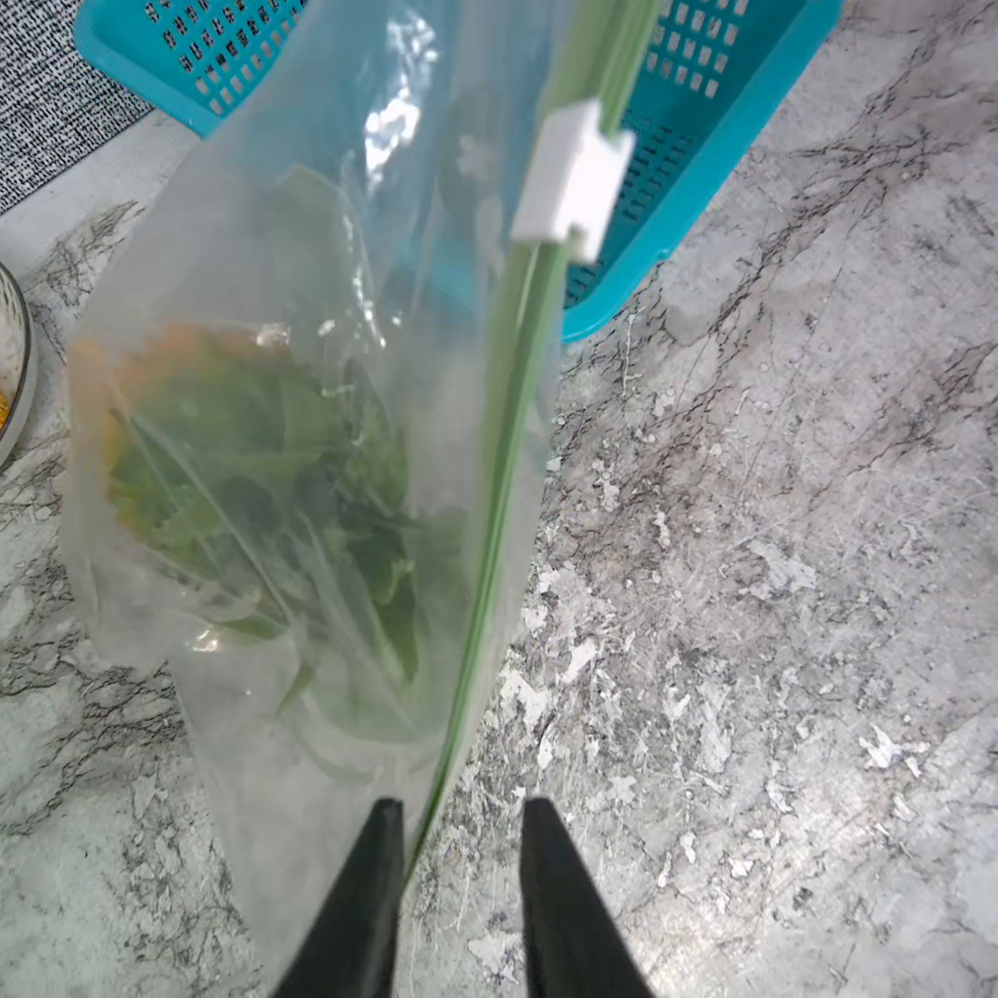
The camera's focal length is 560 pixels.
the teal basket @ (187, 53) gripper-relative location:
Left by 163 mm; up by 168 mm; forward by 366 mm.
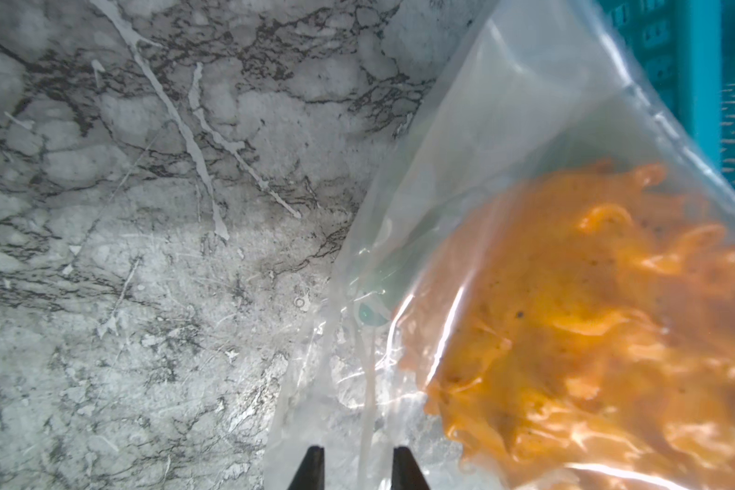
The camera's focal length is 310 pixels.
the teal basket @ (694, 41) gripper-relative location:
Right by 101 mm; up by 107 mm; forward by 50 mm.
